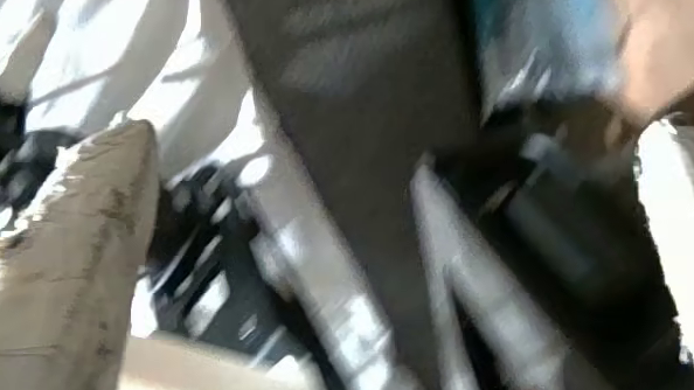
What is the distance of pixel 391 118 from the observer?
2.756 ft

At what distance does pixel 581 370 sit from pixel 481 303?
114 mm

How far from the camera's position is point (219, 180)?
2.652ft

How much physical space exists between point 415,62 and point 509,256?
453 mm

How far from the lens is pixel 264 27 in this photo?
0.738m

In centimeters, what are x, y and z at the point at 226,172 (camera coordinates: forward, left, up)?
(81.4, 13.4, 2.4)

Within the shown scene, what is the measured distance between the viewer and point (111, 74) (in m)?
0.721

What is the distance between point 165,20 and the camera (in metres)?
0.707

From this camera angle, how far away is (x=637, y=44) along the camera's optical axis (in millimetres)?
671

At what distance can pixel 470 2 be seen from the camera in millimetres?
801

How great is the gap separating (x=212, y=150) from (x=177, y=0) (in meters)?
0.166

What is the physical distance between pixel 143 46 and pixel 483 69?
36.7cm

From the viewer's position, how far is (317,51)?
2.521ft

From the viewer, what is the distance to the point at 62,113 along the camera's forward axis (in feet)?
2.366

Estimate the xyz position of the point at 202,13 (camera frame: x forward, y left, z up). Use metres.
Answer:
(0.713, 0.140, 0.173)

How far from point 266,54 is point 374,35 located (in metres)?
0.114

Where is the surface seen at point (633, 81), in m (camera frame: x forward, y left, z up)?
(0.705, -0.266, 0.106)
